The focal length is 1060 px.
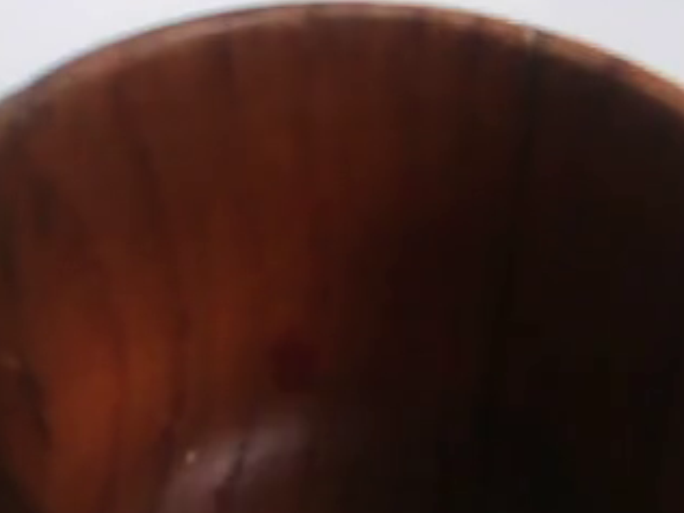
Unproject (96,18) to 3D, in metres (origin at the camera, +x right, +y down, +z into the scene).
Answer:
(-0.053, -0.051, 0.228)

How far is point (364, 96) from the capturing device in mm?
105

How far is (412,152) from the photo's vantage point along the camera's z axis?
10.8 centimetres

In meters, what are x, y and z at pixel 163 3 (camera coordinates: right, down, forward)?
(-0.040, -0.056, 0.236)

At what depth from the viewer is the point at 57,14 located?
0.23 m

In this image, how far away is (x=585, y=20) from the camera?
271 mm

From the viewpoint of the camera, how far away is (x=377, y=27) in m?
0.10

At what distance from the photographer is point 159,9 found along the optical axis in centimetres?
23.5

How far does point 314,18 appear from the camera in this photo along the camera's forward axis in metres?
0.10

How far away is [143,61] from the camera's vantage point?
9.6cm

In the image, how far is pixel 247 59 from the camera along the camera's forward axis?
0.330 ft

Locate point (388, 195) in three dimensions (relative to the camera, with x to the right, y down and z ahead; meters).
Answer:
(0.005, -0.006, 0.111)
